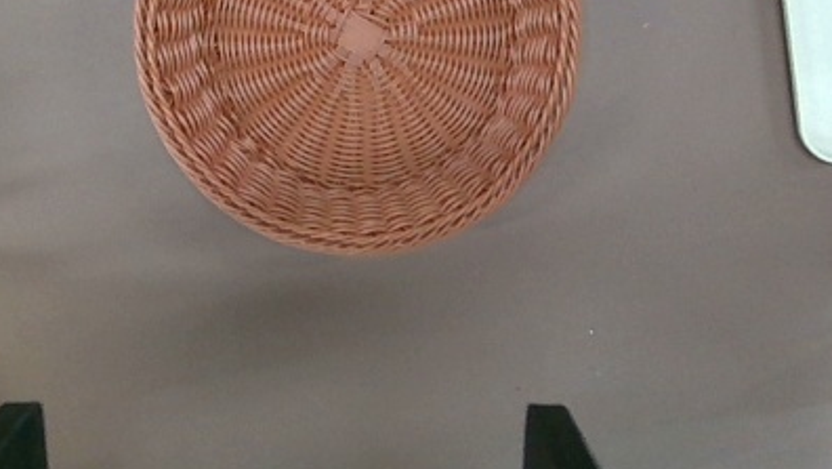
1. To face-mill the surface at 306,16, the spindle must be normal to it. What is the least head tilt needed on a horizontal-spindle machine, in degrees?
87°
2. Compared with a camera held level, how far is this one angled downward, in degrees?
72°
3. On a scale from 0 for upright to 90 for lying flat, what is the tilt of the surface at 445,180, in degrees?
40°
